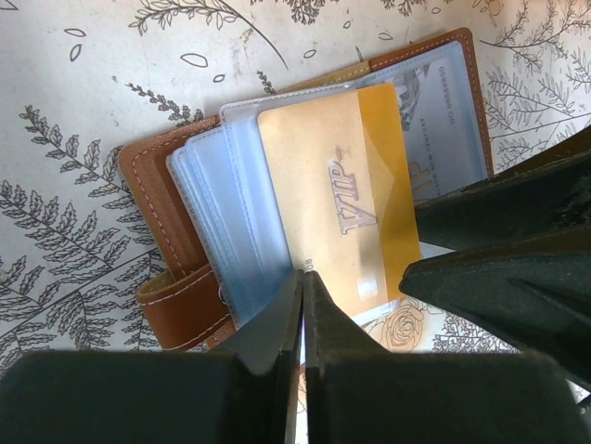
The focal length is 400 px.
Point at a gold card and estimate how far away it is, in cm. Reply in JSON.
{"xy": [331, 137], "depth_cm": 14.4}
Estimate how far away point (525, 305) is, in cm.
13.3
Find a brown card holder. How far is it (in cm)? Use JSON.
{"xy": [186, 311], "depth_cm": 12.5}
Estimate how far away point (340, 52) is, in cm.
15.5
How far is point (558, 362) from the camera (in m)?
0.134
